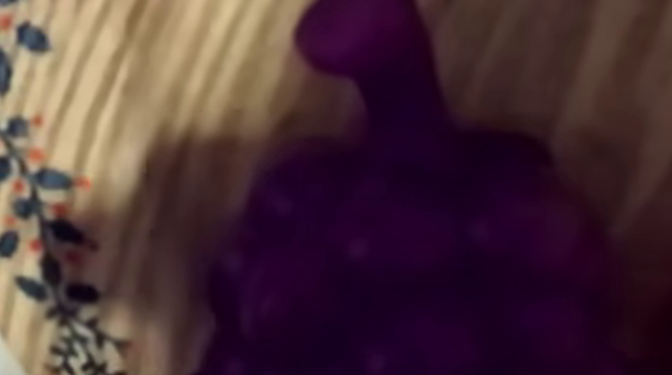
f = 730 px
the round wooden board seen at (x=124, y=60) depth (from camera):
5in
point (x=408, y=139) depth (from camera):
4in
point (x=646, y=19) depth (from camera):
4in
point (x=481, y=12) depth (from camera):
5in
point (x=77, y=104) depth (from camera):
5in
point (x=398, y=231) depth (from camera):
3in
